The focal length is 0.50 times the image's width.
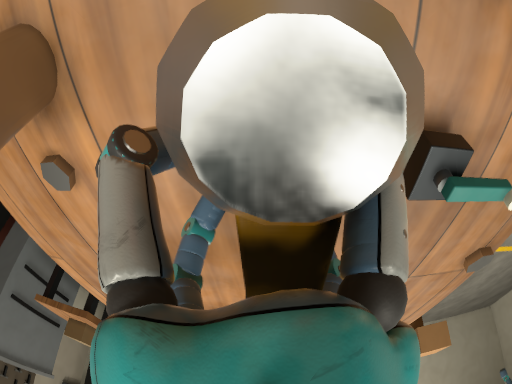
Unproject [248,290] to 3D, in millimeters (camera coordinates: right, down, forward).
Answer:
(-3, 34, 85)

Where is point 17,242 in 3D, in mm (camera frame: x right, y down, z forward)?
(-2115, 448, 1537)

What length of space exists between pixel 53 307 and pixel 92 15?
1868 mm

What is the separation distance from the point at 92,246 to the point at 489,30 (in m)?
0.581

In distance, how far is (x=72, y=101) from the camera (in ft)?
0.610

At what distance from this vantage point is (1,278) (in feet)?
4.163

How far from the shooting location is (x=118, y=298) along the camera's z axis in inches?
1.63

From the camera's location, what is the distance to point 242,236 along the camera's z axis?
0.224ft

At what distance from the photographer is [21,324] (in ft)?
4.297

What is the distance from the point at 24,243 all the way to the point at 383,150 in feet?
8.359

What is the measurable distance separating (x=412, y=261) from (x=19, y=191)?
642 millimetres

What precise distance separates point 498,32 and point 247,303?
0.845 ft

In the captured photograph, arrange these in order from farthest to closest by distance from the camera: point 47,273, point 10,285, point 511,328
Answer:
1. point 511,328
2. point 47,273
3. point 10,285

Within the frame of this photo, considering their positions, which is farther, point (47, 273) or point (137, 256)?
point (47, 273)

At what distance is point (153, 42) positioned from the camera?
0.505 feet

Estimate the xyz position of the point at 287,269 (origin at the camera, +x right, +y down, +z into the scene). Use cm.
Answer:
(1.0, 2.4, 7.6)

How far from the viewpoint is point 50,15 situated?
0.125 m

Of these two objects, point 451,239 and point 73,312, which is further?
point 73,312

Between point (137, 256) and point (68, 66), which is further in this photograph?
point (68, 66)

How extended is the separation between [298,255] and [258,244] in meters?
0.012

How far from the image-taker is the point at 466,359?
9.768ft

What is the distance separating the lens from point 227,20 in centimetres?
3.2

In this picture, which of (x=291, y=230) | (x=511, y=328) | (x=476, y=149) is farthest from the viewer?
(x=511, y=328)
